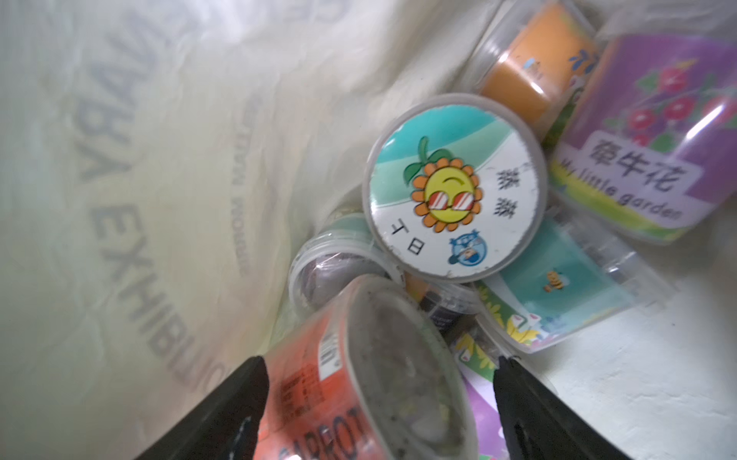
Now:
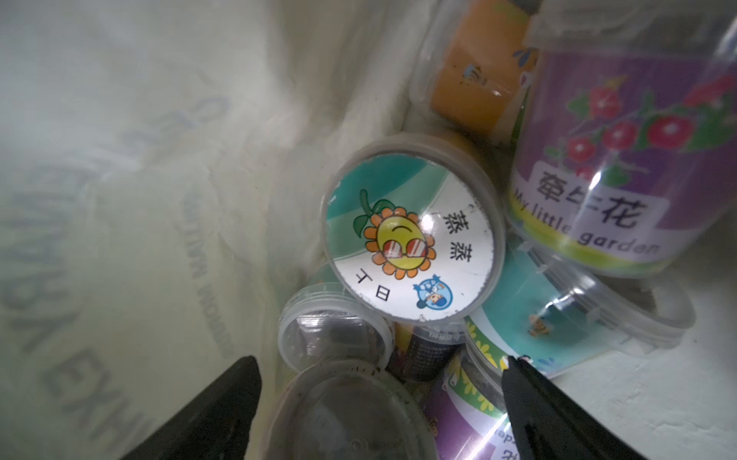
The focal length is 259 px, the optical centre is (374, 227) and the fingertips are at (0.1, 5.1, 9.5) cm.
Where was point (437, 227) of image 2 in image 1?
[489, 182]
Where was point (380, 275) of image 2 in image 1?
[419, 227]
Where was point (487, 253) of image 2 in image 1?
[529, 211]
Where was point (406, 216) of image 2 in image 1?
[461, 168]
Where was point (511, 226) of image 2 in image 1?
[552, 191]
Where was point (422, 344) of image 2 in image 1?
[434, 309]
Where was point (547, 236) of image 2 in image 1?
[589, 197]
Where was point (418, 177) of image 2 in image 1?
[483, 131]
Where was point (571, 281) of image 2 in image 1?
[600, 240]
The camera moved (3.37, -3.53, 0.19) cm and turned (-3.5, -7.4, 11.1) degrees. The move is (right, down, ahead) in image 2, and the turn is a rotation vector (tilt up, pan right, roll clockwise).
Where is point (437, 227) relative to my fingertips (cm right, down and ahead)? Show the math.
In image 1: (489, 182)
Lens distortion: small
Without the rotation = (489, 182) rotated by (3.5, 7.4, -11.1) degrees = (520, 135)
Disparity in y = 135 - 227 = -92 px
Pixels from centre = 135 - 227 = -92 px
Depth = (focal length × move down - pixels from centre × move ahead) / disparity = (259 × (-3.53) - (-92) × 0.19) / (-92) = (-914.27 - (-17.48)) / (-92) = -896.79 / (-92) = 9.7 cm
Right of the camera = (x - centre x) × depth / focal length = (437 - 374) × 9.7 / 259 = 2.4 cm
Down from the camera = (y - centre y) × depth / focal length = (227 - 227) × 9.7 / 259 = 0.0 cm
Offset = (right, down, depth) - fingertips = (2.4, 0.0, 9.7) - (0.1, 5.1, 9.5) = (2.3, -5.1, 0.2) cm
Between the fingers? no
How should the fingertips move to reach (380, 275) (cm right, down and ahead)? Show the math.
In image 1: (419, 227)
Lens distortion: small
Without the rotation = (419, 227) rotated by (3.5, 7.4, -11.1) degrees = (452, 199)
Disparity in y = 199 - 275 = -76 px
Pixels from centre = 199 - 227 = -28 px
Depth = (focal length × move down - pixels from centre × move ahead) / disparity = (259 × (-3.53) - (-28) × 0.19) / (-76) = (-914.27 - (-5.32)) / (-76) = -908.95 / (-76) = 12.0 cm
Right of the camera = (x - centre x) × depth / focal length = (380 - 374) × 12.0 / 259 = 0.3 cm
Down from the camera = (y - centre y) × depth / focal length = (275 - 227) × 12.0 / 259 = 2.2 cm
Offset = (right, down, depth) - fingertips = (0.3, 2.2, 12.0) - (0.1, 5.1, 9.5) = (0.2, -2.9, 2.5) cm
Between the fingers? no
